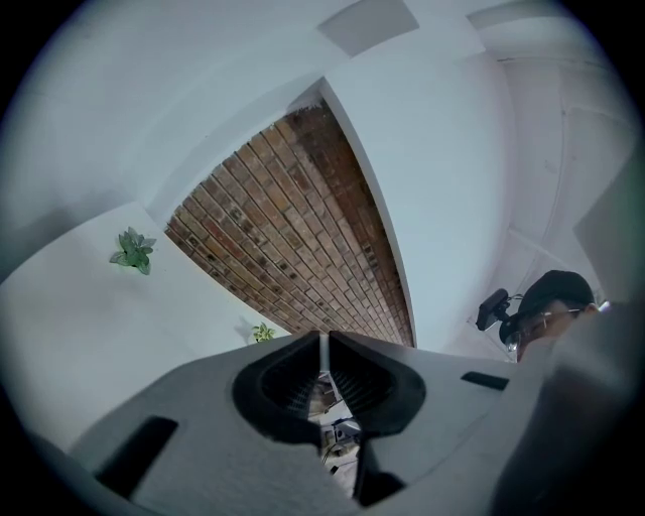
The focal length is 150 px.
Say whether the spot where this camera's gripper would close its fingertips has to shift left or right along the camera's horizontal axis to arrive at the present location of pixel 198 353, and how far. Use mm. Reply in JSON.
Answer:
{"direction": "left", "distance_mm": 296}

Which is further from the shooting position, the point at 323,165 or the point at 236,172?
the point at 323,165

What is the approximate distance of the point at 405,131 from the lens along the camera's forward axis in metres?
0.416

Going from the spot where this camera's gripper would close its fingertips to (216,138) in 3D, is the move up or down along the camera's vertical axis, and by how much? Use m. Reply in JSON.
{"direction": "up", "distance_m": 0.373}

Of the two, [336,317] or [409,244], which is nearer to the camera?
[409,244]

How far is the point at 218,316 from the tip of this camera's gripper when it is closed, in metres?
0.432

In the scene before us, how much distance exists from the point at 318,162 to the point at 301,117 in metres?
0.187

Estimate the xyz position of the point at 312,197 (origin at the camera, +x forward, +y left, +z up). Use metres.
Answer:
(0.607, 0.042, 0.252)

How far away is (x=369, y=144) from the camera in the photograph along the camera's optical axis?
422mm

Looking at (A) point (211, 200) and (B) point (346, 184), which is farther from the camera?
(B) point (346, 184)

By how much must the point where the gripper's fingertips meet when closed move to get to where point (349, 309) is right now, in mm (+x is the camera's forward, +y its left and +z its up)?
(934, -178, -322)

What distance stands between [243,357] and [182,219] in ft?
2.324

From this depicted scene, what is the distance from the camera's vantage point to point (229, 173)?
1.542 feet

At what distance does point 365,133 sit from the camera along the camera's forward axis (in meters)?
0.401

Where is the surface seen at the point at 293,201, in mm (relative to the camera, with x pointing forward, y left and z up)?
(593, 119, 230)

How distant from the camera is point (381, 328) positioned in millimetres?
1348

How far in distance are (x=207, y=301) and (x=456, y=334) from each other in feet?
14.039

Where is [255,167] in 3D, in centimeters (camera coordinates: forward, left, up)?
(49.0, 25.0, 33.3)

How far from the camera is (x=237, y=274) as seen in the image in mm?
674

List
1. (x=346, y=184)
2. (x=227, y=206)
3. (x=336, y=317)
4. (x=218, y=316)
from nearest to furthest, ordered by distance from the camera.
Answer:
(x=218, y=316), (x=227, y=206), (x=346, y=184), (x=336, y=317)

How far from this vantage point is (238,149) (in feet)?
1.442

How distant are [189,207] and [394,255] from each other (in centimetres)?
100.3

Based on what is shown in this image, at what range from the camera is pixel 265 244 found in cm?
64.6

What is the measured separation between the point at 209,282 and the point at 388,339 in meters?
1.822

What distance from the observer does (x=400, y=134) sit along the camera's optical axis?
0.419m

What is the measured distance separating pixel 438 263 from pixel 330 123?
1.005 meters

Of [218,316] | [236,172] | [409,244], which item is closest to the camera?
[218,316]
